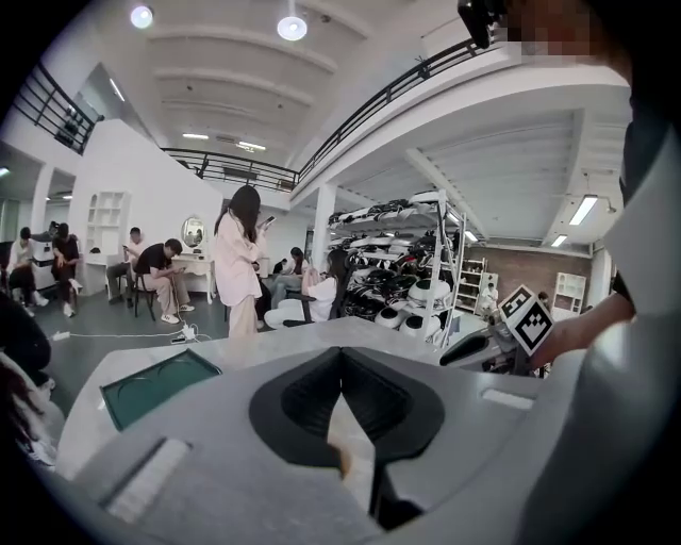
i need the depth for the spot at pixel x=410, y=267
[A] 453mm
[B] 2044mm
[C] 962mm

[B] 2044mm

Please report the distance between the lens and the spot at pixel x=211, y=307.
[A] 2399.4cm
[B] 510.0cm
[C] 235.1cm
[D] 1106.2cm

[C] 235.1cm

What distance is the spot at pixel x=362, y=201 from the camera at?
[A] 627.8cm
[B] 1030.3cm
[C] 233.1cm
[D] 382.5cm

[D] 382.5cm

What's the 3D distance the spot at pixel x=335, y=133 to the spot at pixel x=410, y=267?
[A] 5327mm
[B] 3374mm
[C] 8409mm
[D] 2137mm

[B] 3374mm

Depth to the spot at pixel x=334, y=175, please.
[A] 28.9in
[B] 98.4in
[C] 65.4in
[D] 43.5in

[B] 98.4in

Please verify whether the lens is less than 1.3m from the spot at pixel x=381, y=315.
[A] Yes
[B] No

[B] No

